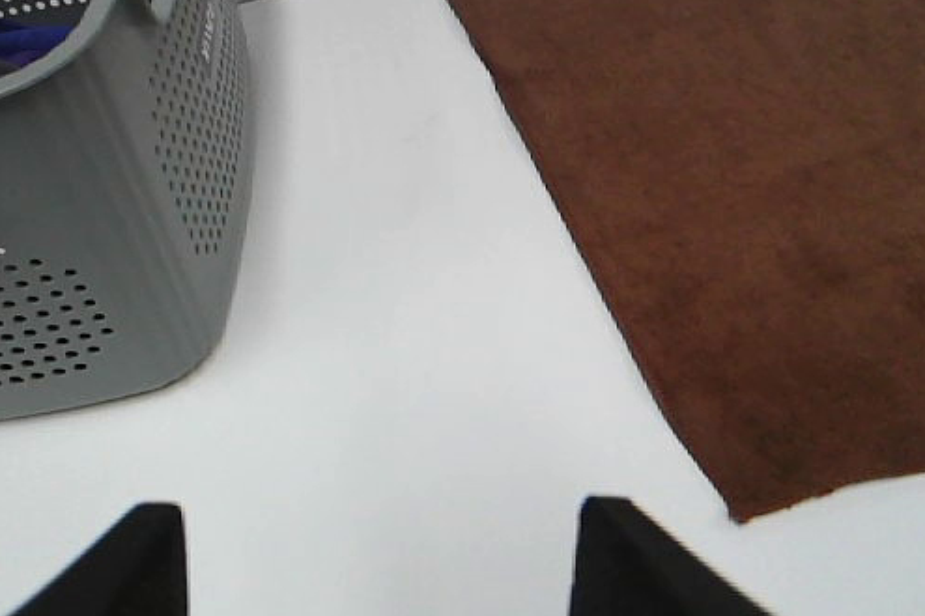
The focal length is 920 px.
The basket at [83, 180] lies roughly 27.0 centimetres from the fingertips.
